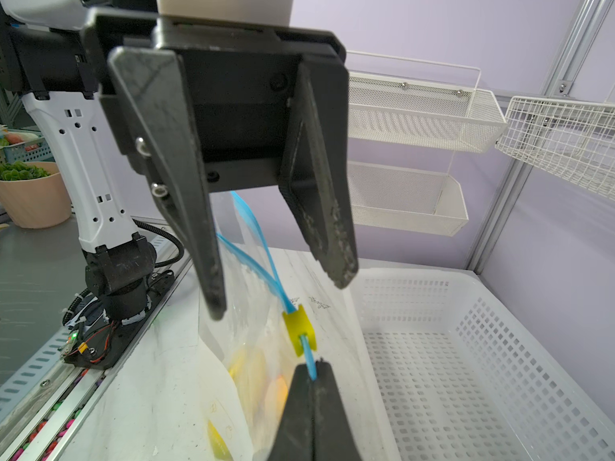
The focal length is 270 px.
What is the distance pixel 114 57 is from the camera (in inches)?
3.27

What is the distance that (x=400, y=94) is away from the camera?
55.6 cm

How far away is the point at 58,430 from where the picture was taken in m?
0.339

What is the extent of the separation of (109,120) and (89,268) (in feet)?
1.257

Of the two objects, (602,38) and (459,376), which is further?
(602,38)

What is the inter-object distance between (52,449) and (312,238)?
0.437 m

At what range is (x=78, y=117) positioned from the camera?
334 mm

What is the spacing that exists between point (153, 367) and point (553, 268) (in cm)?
73.8

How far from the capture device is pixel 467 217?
523 millimetres

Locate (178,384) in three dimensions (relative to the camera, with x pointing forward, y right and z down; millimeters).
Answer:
(394, -186, 207)

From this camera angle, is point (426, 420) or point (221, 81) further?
point (426, 420)

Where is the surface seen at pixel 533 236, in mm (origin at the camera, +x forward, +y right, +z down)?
(583, 495, 12)

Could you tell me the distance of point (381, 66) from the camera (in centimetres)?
54.6

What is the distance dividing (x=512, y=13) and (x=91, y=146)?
0.750 metres

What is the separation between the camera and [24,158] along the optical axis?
37.40 inches

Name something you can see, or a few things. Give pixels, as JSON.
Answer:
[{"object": "thin light-blue zipper strip", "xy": [260, 271]}]

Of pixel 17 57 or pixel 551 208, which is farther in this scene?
pixel 551 208

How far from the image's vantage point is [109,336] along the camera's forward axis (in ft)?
1.410
